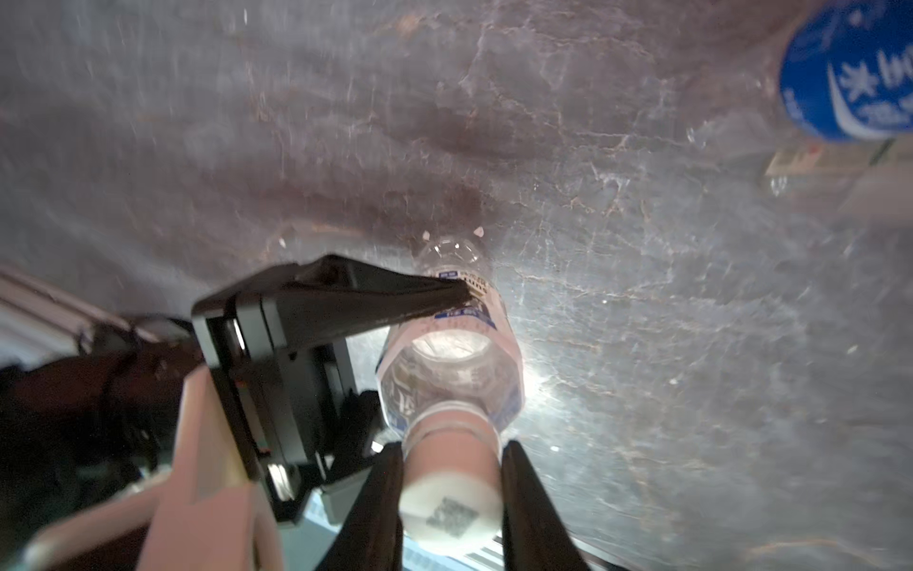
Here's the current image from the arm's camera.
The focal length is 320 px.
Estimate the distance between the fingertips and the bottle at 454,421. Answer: Roughly 1.4 centimetres.
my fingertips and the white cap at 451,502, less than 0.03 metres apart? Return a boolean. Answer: True
